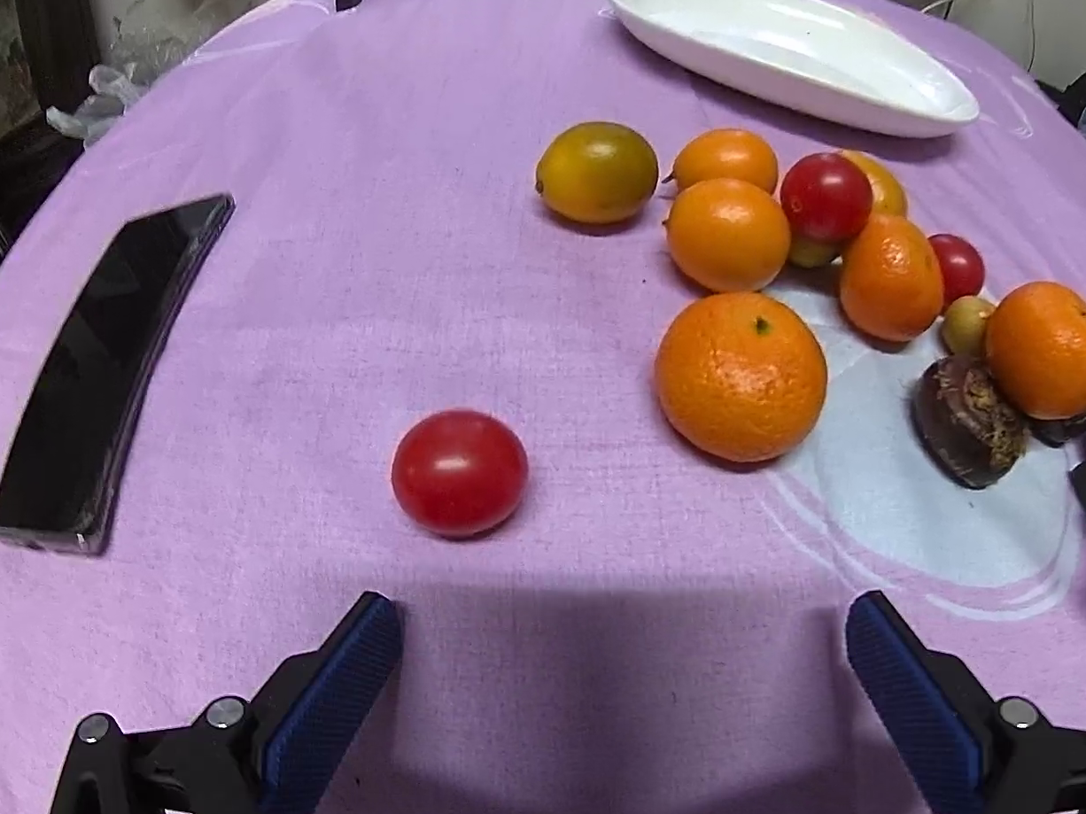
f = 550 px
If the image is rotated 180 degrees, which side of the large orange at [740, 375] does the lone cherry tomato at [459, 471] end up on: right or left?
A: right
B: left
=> A
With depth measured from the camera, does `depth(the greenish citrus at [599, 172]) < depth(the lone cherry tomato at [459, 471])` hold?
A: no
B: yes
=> A
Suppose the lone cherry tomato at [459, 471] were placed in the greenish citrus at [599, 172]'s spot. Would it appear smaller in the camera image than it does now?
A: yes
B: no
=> A
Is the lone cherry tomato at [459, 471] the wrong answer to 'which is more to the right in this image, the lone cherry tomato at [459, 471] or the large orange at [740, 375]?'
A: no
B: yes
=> B
